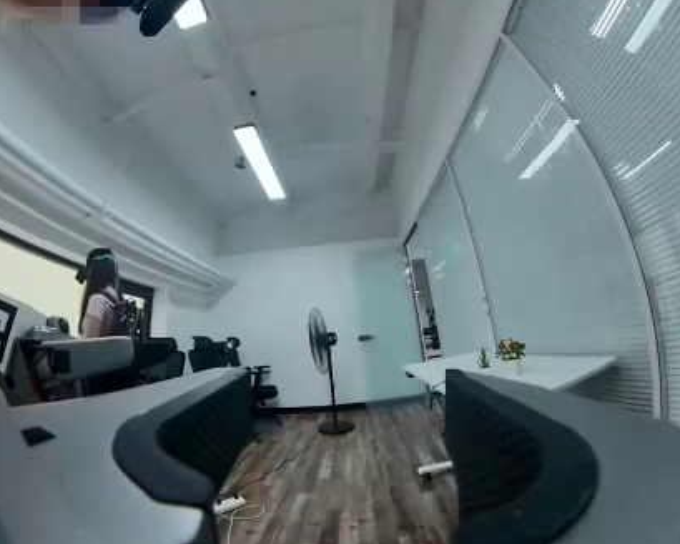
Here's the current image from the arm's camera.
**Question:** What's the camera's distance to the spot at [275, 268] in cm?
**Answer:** 384

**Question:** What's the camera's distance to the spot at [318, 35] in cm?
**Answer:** 164

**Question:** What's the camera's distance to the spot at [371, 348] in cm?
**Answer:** 349

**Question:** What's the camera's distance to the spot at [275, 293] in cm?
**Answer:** 374

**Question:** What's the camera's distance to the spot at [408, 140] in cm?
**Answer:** 274

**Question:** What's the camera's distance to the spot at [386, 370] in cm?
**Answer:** 342

